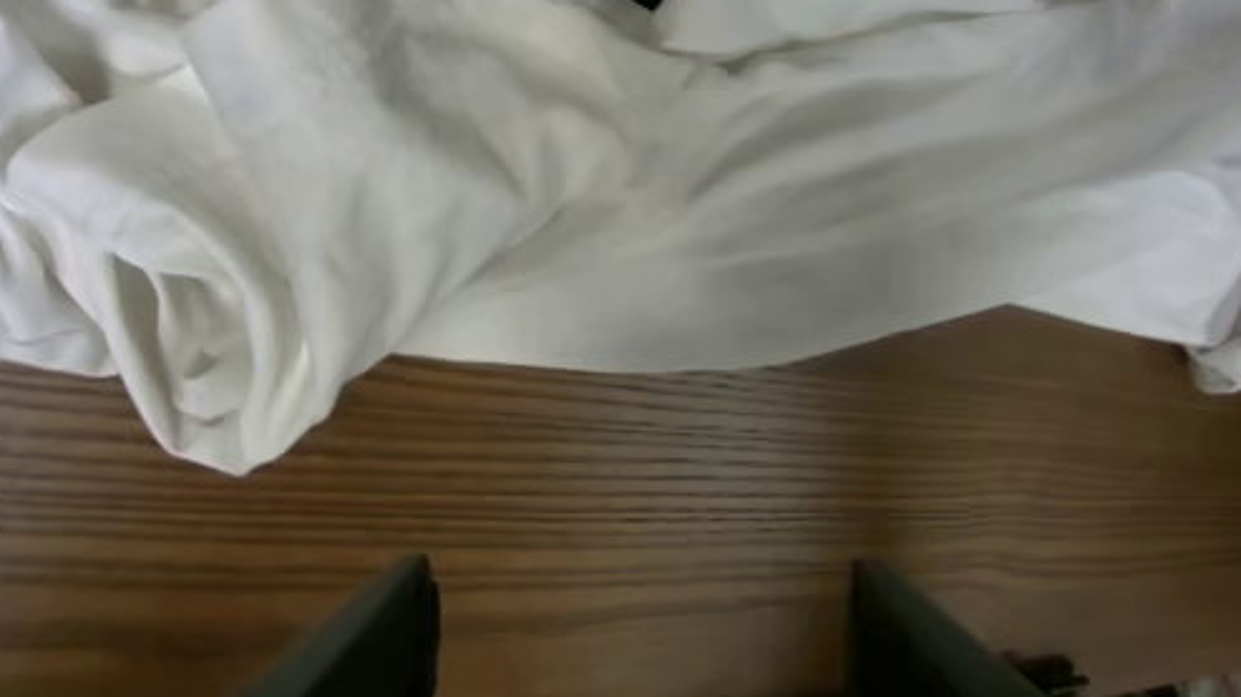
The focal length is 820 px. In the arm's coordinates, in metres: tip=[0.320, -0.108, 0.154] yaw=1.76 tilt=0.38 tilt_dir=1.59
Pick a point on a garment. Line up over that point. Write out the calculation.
Garment: at (325, 129)
Spot straight below the gripper: (458, 213)
Offset right in the picture ~ -0.026 m
Offset up in the picture ~ 0.025 m
Picture right, in the arm's axes = (cos(yaw), sin(yaw)) = (cos(1.76), sin(1.76)) = (-0.188, 0.982)
Picture up, in the arm's axes = (-sin(yaw), cos(yaw)) = (-0.982, -0.188)
Move = offset right * picture right + offset up * picture up = -0.026 * (-0.188, 0.982) + 0.025 * (-0.982, -0.188) = (-0.020, -0.030) m
Target = tip + move = (0.320, -0.108) + (-0.020, -0.030) = (0.300, -0.138) m
Length of the move = sqrt((-0.020)**2 + (-0.030)**2) = 0.036 m
Already lined up (within 0.02 m)? 0.036 >= 0.02, so no
